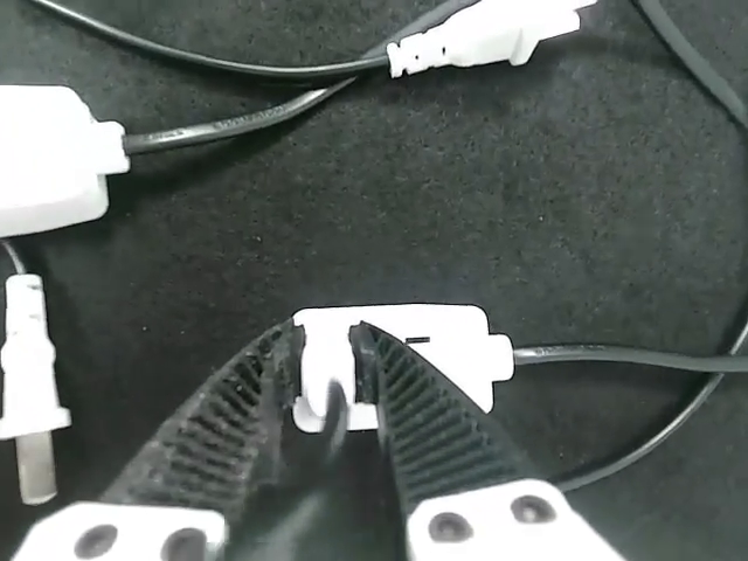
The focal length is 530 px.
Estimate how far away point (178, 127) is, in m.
0.138
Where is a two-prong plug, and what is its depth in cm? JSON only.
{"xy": [29, 386], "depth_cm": 12.0}
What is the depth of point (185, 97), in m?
0.138
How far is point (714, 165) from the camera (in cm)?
15.3
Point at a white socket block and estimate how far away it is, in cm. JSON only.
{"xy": [459, 350], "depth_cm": 13.3}
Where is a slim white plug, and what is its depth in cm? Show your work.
Position in the image: (491, 41)
Edge pixels: (390, 44), (579, 24)
Apparent size = √((579 - 390)² + (44 - 24)²) = 190 px
Physical size ≈ 5.0 cm
Distance = focal length × physical size / apparent size = 530 × 5.0 / 190 = 13.9 cm
